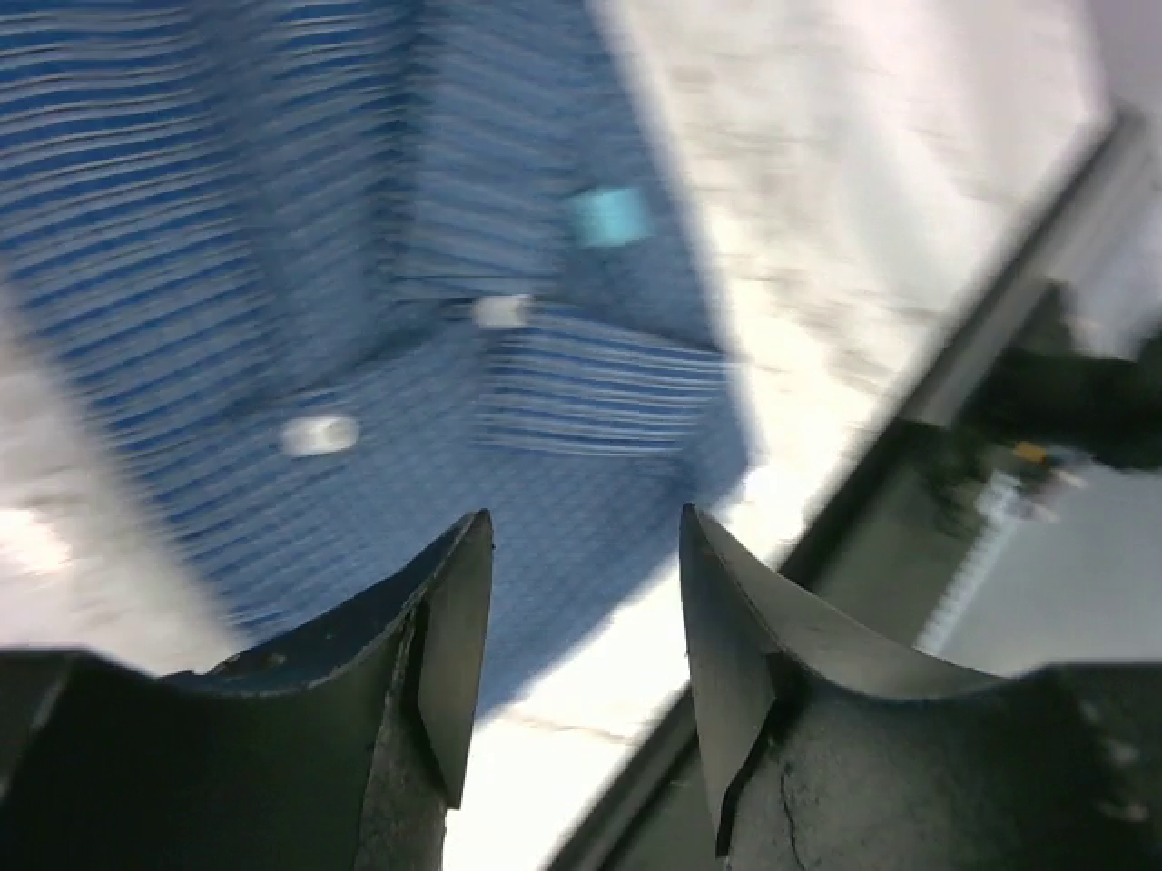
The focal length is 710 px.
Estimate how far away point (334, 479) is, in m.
0.211
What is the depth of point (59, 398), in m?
0.213
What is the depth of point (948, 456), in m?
0.456
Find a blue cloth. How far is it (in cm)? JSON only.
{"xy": [264, 198], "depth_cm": 19.8}
